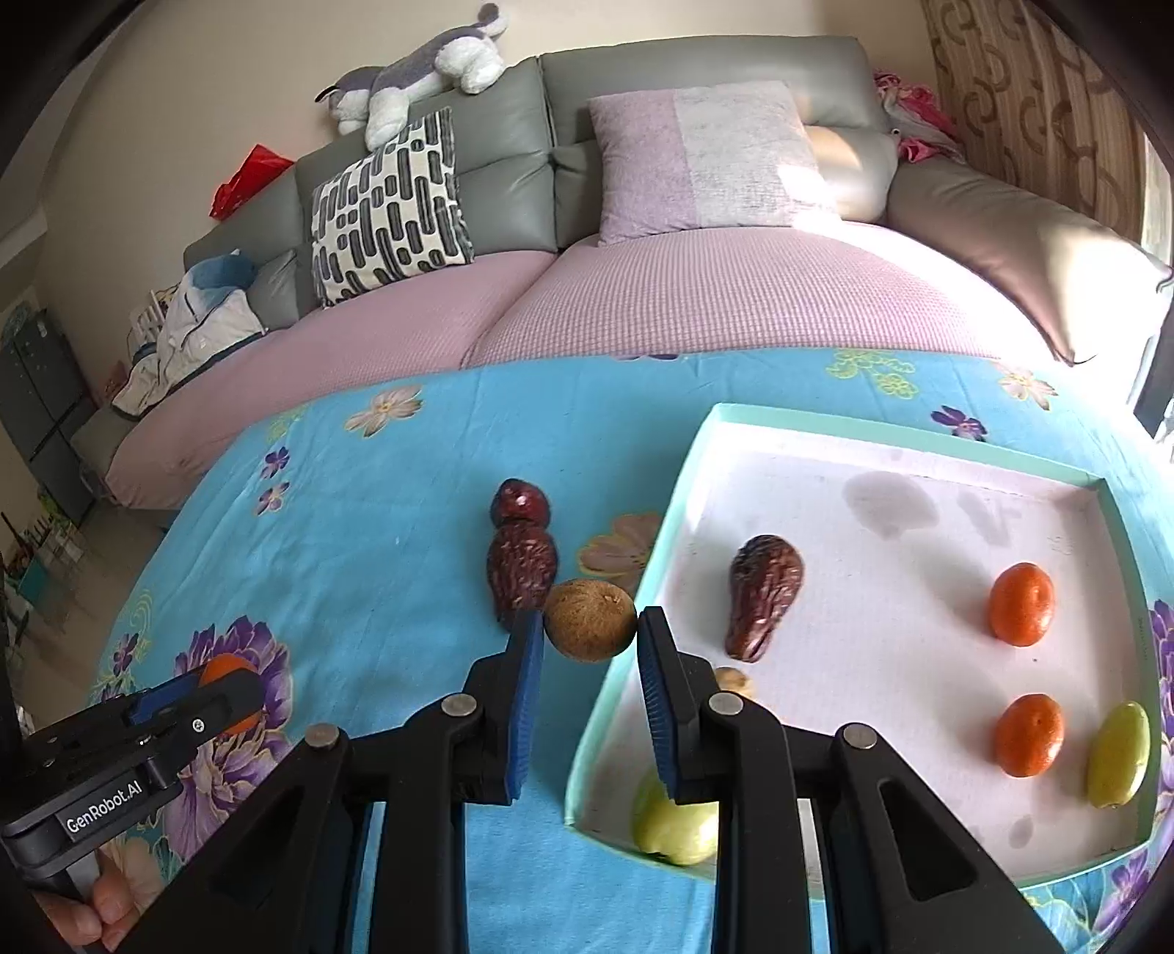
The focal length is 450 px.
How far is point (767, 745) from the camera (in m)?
0.07
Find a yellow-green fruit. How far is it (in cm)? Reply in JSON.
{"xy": [674, 833], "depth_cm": 11.0}
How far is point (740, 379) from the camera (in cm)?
31.5
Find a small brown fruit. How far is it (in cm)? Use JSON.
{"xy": [588, 614], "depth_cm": 11.5}
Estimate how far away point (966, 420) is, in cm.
23.6
